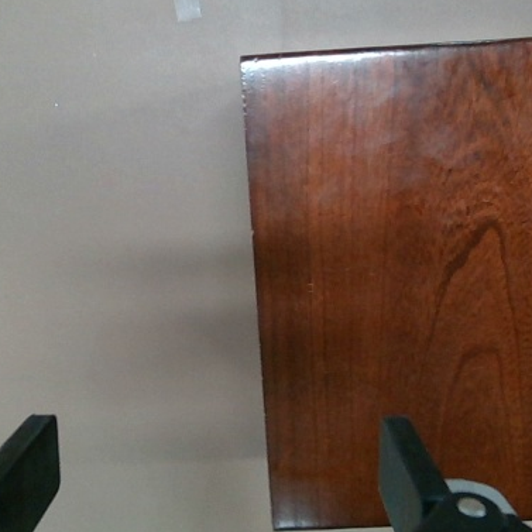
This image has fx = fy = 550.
do i go right to grab the box @ (x=448, y=280)? Reply YES or NO.
YES
Please estimate how far the box @ (x=448, y=280) lies ahead of the gripper tips along its pointing axis. (in cm)
About 20.4 cm
wrist camera vertical offset from the tool axis to the box @ (x=448, y=280)
(in cm)
0.9 cm up
